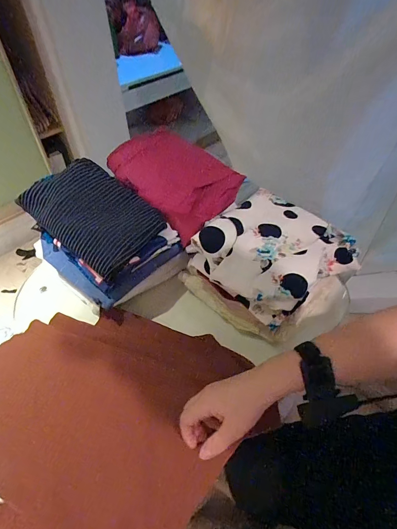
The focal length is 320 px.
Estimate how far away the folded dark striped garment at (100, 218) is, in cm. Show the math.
Edges: (39, 179), (135, 256)
Real size ≈ 22.0 cm
Size in the image = √((135 - 39)² + (256 - 179)²) = 123 px
Depth = focal length · real size / size in the image = 320 · 22.0 / 123 = 57.2 cm
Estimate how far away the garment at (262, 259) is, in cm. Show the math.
Edges: (187, 247), (359, 268)
Real size ≈ 31.1 cm
Size in the image = √((359 - 187)² + (268 - 247)²) = 173 px
Depth = focal length · real size / size in the image = 320 · 31.1 / 173 = 57.5 cm
